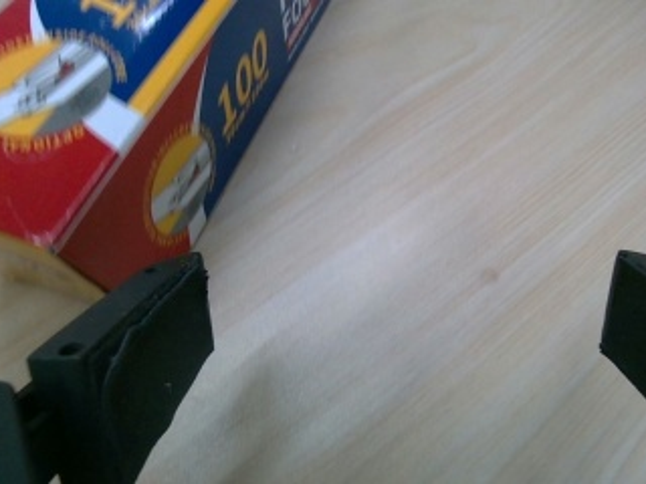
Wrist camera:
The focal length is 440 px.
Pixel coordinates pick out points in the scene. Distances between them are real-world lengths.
* **distance between the spot at (247, 376) and the spot at (342, 436):** 33 millimetres
* **deeper of the spot at (384, 236) and the spot at (428, 51):** the spot at (428, 51)
* **the spot at (342, 436) observed depth:** 124 millimetres
* **the spot at (5, 154) camera distance:** 101 millimetres
* **range to the spot at (247, 376):** 132 millimetres
* **the spot at (51, 178) distance from lens:** 98 millimetres
